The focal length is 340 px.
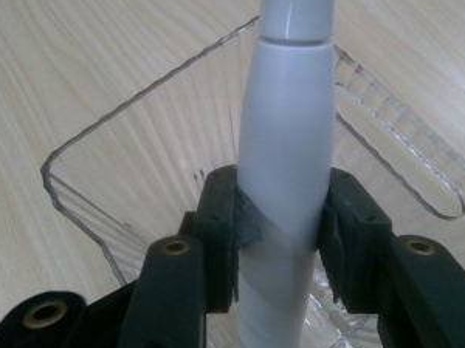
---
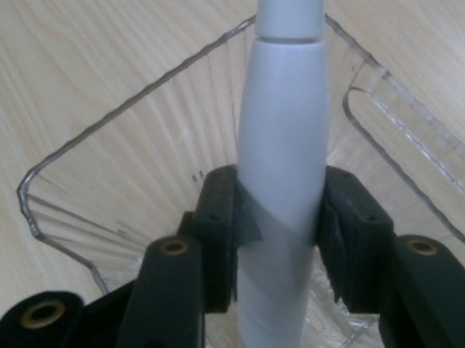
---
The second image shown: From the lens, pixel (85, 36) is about 9.2 inches away.
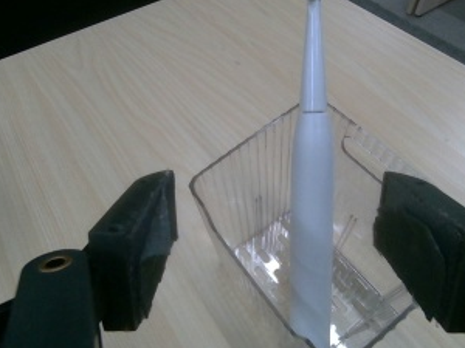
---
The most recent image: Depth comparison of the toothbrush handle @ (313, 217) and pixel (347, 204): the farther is pixel (347, 204).
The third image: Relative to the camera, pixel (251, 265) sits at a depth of 10.1 inches.
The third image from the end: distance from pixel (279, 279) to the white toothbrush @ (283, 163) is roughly 1.4 inches
